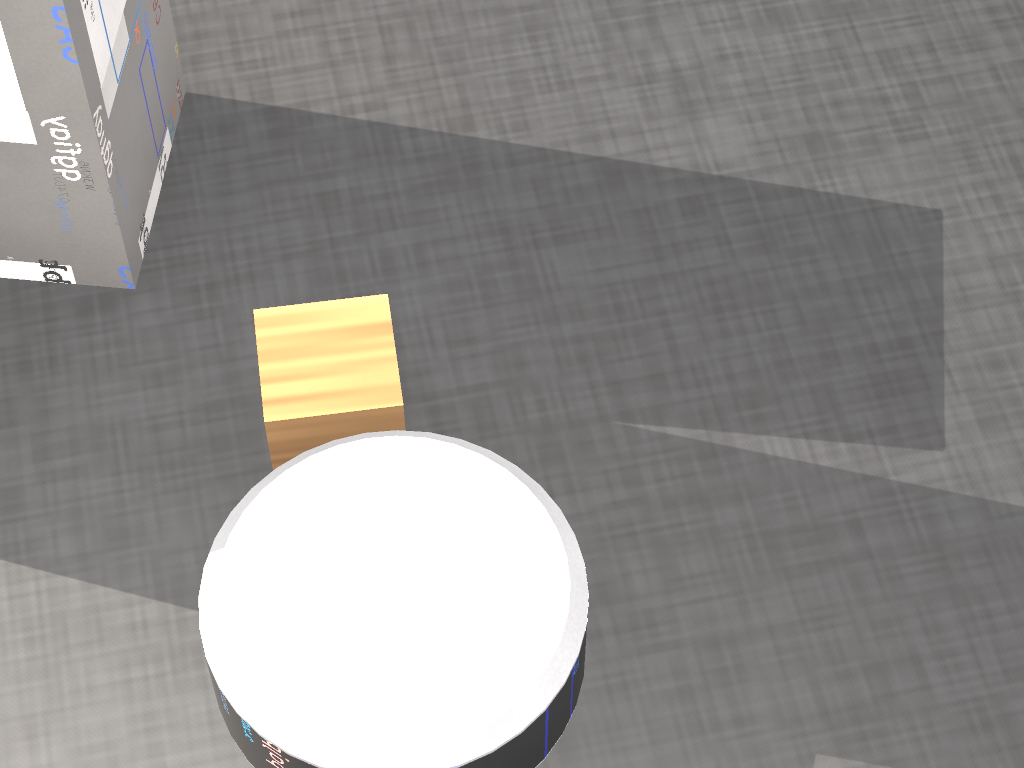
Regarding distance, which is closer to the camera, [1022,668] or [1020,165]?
[1022,668]

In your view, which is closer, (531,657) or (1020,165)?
(531,657)

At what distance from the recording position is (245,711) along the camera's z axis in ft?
1.456

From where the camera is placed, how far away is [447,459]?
0.475 meters

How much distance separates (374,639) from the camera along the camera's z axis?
450 mm

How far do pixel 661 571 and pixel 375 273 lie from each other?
0.113 m

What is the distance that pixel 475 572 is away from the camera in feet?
1.506

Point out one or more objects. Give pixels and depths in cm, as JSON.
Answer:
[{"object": "cube", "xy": [327, 373], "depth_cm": 49.1}]

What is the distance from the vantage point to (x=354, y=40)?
1.945 feet

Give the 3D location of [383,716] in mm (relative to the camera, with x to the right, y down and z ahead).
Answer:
(-27, 69, 440)

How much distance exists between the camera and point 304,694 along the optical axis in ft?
1.453

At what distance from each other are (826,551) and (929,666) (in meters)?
0.037

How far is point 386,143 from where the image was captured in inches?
22.51

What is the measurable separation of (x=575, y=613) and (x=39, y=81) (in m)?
0.171

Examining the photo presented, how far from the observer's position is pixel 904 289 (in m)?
0.545

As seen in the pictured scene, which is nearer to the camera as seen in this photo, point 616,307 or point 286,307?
point 286,307

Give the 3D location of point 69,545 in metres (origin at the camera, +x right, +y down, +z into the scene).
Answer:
(-0.105, 0.038, 0.503)

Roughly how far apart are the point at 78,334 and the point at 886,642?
21.5 cm
